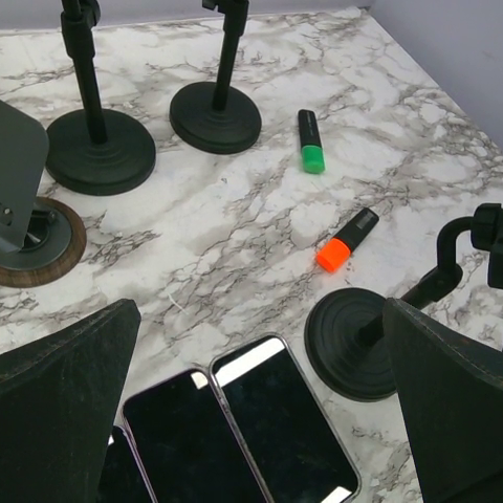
<question>Suppose the green marker @ <311, 144> is dragged straight away from the dark phone @ <123, 484>. Which way does it move in the camera's view, right or left?</question>
<answer>Right.</answer>
<question>Which direction, right or left, should a viewer glance to move from the dark phone @ <123, 484> over to the orange marker @ <346, 240> in this picture?</question>
<answer>Right.</answer>
<question>Would the green marker @ <311, 144> need a longer hook than the dark phone @ <123, 484> to pull it in to the camera?</question>
<answer>Yes.</answer>
<question>If the orange marker @ <346, 240> and the dark phone @ <123, 484> were towed in a line straight toward the camera, would the dark phone @ <123, 484> be in front?</question>
<answer>Yes.</answer>
<question>Reading the image line by line, starting at the top like a page of text, which of the orange marker @ <346, 240> or the green marker @ <311, 144> comes later?</question>
<answer>The orange marker.</answer>
<question>If a conveyor moved the orange marker @ <346, 240> sideways until it reached the gripper, would it carry the orange marker @ <346, 240> left or right in the camera image?</question>
<answer>Left.</answer>
